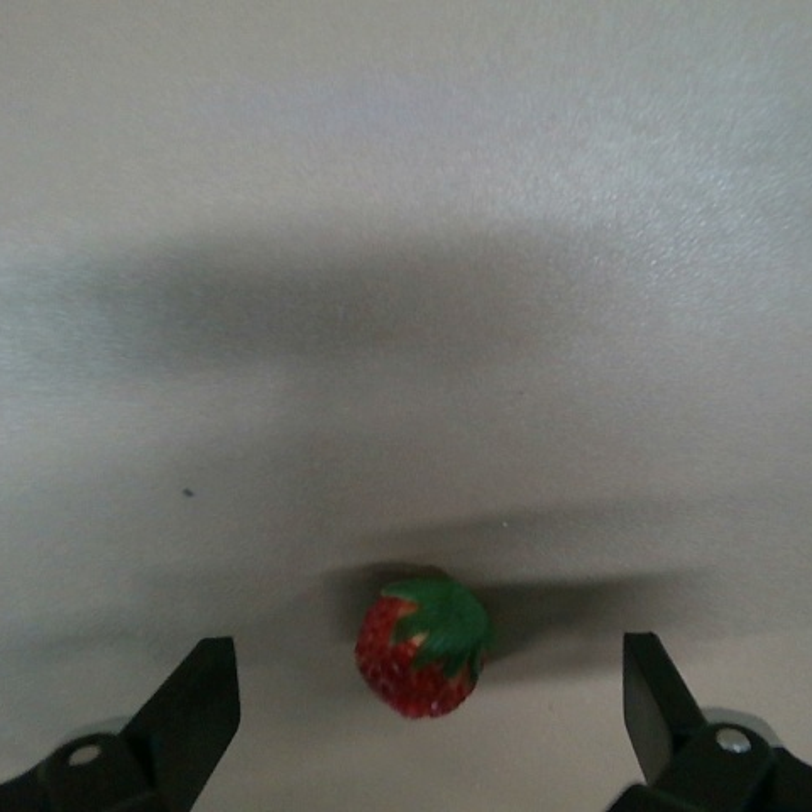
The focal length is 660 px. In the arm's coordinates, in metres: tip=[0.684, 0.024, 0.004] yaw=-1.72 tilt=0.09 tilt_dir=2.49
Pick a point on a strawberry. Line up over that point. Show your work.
Strawberry: pixel (427, 630)
Where the gripper would land: (431, 646)
Gap right in the picture ~ 0.000 m
Gap up in the picture ~ 0.008 m
Picture right, in the arm's axes = (cos(yaw), sin(yaw)) = (cos(-1.72), sin(-1.72)) = (-0.149, -0.989)
Picture up, in the arm's axes = (-sin(yaw), cos(yaw)) = (0.989, -0.149)
Move = gap right * picture right + gap up * picture up = 0.000 * (-0.149, -0.989) + 0.008 * (0.989, -0.149) = (0.008, -0.001) m
New position = tip + move = (0.684, 0.024) + (0.008, -0.001) = (0.692, 0.023) m
Length of the move = sqrt(0.008**2 + (-0.001)**2) = 0.008 m
Lined up before the move (within 0.02 m)? 0.008 < 0.02, so yes
